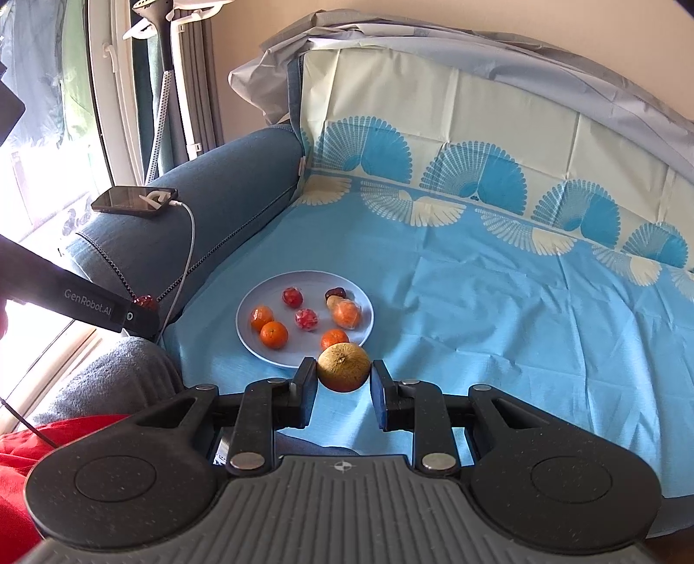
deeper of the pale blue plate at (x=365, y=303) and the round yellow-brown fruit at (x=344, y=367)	The pale blue plate
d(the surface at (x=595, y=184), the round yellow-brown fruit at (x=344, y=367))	33.2 in
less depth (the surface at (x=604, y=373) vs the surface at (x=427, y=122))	The surface at (x=604, y=373)
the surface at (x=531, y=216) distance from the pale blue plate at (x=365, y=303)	21.2 in
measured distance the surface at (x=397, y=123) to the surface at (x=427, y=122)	2.9 in
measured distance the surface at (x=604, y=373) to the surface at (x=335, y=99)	32.8 in
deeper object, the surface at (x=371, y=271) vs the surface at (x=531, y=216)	The surface at (x=531, y=216)
